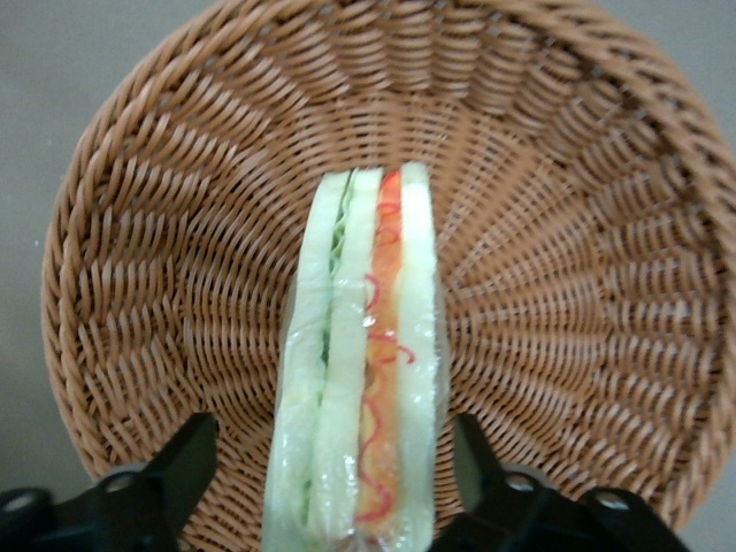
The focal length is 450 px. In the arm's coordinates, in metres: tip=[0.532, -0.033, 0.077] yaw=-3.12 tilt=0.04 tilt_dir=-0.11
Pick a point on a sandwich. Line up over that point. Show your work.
Sandwich: at (359, 380)
Where the gripper would land: (338, 424)
Offset right in the image ≈ 0.009 m
Offset up in the image ≈ 0.027 m
Image right, in the arm's axes = (cos(yaw), sin(yaw)) = (cos(-3.12), sin(-3.12)) = (-1.000, -0.022)
Image up, in the arm's axes = (-sin(yaw), cos(yaw)) = (0.022, -1.000)
Move = offset right × image right + offset up × image up = 0.009 × (-1.000, -0.022) + 0.027 × (0.022, -1.000) = (-0.008, -0.027) m
Goal = tip + move = (0.532, -0.033) + (-0.008, -0.027) = (0.524, -0.060) m
Distance to move = √((-0.008)² + (-0.027)²) = 0.028 m
Lined up before moving (within 0.02 m)? 0.028 ≥ 0.02, so no
